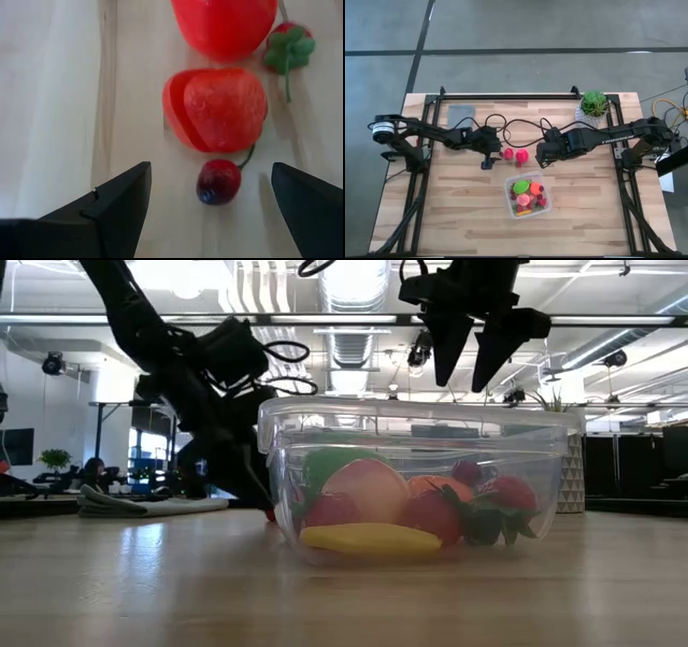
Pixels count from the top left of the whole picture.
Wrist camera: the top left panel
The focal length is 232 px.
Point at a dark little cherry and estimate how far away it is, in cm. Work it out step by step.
Pixel: (219, 181)
Endpoints: (204, 163), (241, 178)
Apparent size = sqrt((241 - 204)^2 + (178 - 163)^2) = 40 px
Actual size: about 1.9 cm
Depth = focal length * actual size / apparent size = 232 * 1.9 / 40 = 11.0 cm
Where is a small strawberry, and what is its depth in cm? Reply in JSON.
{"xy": [289, 47], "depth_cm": 13.2}
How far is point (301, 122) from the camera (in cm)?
13.2
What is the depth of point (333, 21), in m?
0.153
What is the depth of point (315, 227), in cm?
7.5
